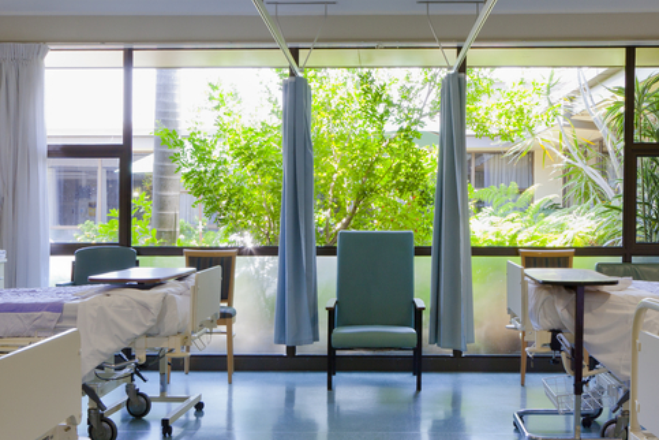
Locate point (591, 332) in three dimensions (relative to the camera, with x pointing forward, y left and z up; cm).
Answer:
(377, -125, -54)

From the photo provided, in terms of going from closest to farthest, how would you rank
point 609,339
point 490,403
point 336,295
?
point 609,339 → point 490,403 → point 336,295

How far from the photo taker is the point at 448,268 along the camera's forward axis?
18.4 ft

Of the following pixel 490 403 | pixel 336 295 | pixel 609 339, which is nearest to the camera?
pixel 609 339

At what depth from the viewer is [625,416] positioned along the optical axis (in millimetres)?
3928

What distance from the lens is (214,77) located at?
6177mm

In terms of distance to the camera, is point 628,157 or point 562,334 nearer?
point 562,334

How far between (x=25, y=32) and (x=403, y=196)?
313 cm

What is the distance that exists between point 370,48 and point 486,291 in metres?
2.05

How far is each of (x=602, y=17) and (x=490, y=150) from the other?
1.27m

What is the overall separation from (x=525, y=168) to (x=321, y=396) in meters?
2.37

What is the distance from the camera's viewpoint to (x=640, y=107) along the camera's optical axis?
19.5 ft

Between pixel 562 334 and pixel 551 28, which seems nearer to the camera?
pixel 562 334

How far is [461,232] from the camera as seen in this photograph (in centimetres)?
560

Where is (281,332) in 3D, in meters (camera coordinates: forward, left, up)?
(5.71, 0.34, -0.81)

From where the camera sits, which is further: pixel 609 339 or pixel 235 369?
pixel 235 369

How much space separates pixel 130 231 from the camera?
6.07 meters

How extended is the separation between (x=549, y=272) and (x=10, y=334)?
8.91ft

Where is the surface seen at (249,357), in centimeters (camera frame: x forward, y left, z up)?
(594, 60, -103)

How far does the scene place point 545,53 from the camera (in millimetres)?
6018

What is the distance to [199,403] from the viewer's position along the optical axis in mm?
4733

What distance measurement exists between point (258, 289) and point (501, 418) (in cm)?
227

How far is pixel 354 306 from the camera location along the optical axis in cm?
567
